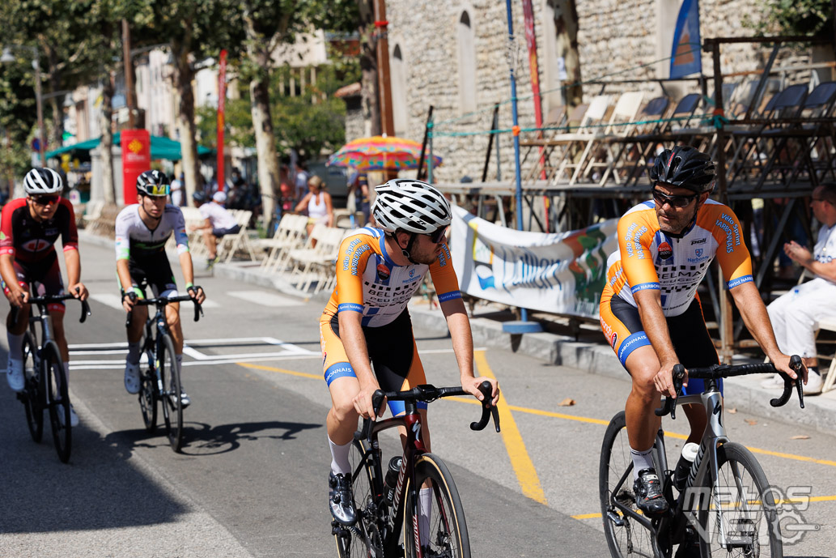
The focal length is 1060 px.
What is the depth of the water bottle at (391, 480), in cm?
432.0
